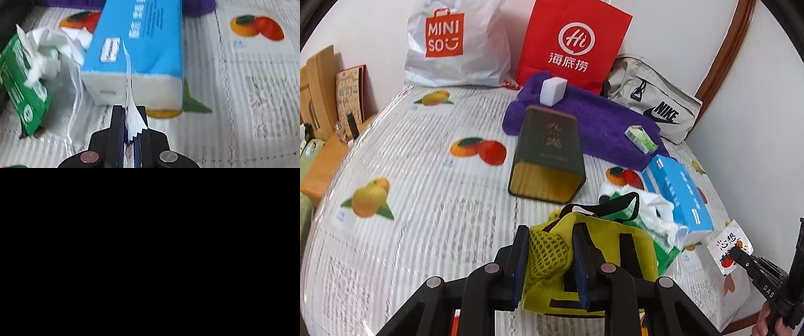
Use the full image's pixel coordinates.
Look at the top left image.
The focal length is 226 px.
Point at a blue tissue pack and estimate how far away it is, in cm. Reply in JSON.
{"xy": [138, 33], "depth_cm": 20.8}
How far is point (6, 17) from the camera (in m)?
0.301
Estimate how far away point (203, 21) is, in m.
0.297
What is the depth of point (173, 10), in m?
0.229
